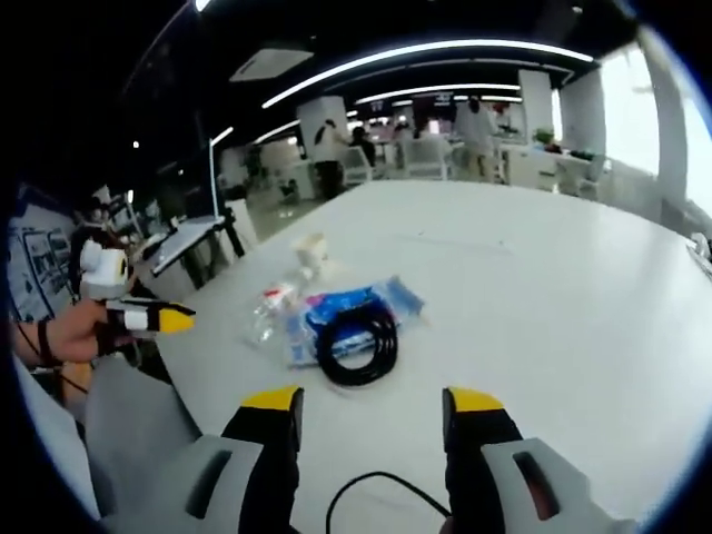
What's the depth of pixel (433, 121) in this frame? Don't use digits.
two hundred sixty-three centimetres

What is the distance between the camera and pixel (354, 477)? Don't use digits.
seventeen centimetres

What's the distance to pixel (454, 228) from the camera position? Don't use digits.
fifty-seven centimetres

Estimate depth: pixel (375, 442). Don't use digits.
twenty-one centimetres

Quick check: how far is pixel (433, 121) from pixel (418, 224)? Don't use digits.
two hundred ninety-three centimetres

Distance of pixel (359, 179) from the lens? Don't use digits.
two hundred eighty-six centimetres

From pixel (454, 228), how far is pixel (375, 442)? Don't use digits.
fifty-two centimetres

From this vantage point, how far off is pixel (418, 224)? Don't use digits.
sixty-three centimetres

